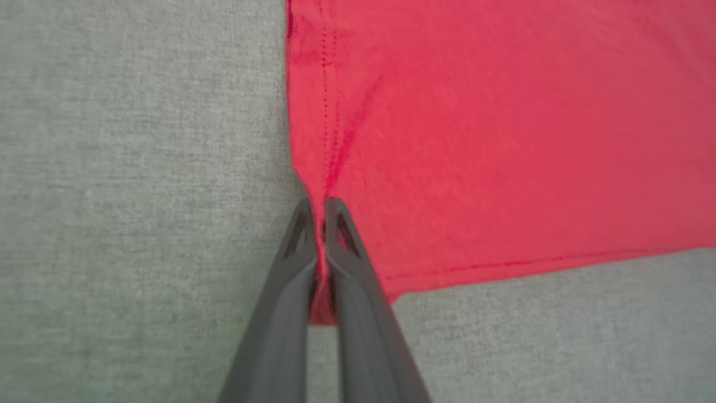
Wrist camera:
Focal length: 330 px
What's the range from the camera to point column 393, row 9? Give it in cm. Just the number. 14.3
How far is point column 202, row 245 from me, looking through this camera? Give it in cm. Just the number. 9.9
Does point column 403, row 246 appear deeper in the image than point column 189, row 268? yes
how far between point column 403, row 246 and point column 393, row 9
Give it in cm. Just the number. 10.5
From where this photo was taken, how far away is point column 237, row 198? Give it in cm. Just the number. 10.5
